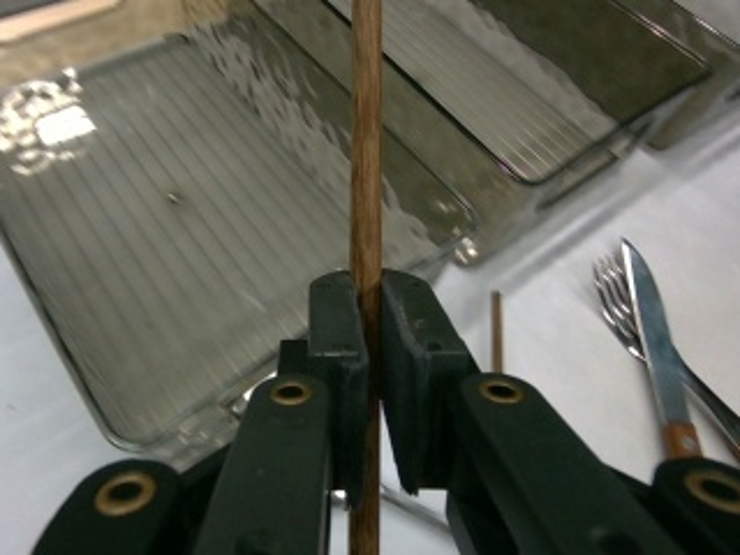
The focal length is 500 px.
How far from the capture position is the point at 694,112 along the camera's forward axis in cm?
32.9

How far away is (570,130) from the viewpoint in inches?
13.94

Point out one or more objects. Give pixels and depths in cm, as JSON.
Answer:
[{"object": "thin brown wooden chopstick", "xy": [364, 139], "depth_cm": 8.5}]

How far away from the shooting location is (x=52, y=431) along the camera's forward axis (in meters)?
0.21

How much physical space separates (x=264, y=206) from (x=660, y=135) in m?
0.26

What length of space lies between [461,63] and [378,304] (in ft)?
1.07

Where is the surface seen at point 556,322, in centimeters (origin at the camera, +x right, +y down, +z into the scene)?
(9.9, 2.4, 27.9)

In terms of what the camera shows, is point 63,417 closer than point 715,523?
No

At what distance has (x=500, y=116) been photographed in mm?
349

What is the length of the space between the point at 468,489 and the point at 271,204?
23.2 centimetres

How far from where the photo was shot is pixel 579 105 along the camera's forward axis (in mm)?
350

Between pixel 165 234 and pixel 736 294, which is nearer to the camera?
pixel 165 234

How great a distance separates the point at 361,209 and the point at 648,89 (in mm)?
292

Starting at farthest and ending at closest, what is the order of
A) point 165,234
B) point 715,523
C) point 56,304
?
point 165,234, point 56,304, point 715,523

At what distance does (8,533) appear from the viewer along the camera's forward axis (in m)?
0.18

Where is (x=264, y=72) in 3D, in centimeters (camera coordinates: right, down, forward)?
(-5.9, -11.5, 27.7)

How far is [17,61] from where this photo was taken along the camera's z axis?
28.2 cm

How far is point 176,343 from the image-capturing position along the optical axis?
0.764 ft
